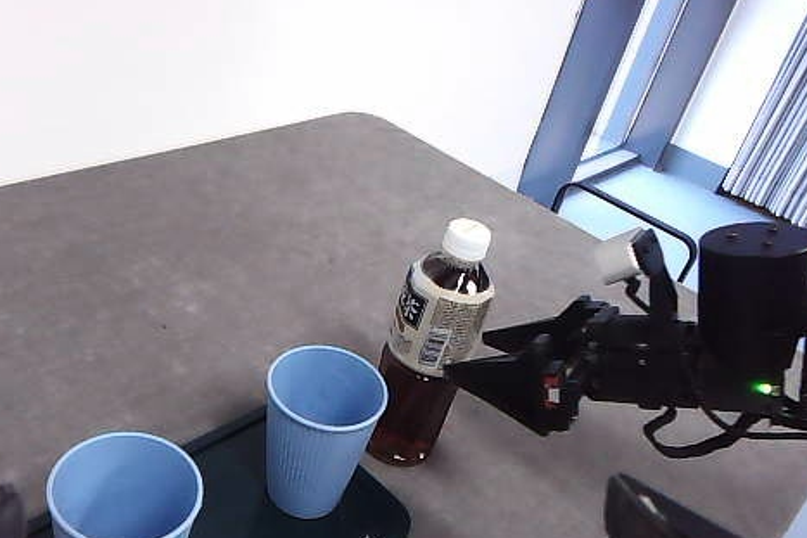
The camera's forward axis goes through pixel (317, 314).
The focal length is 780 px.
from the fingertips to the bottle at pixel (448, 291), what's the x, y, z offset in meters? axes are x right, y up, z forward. (0.090, 0.045, 0.419)
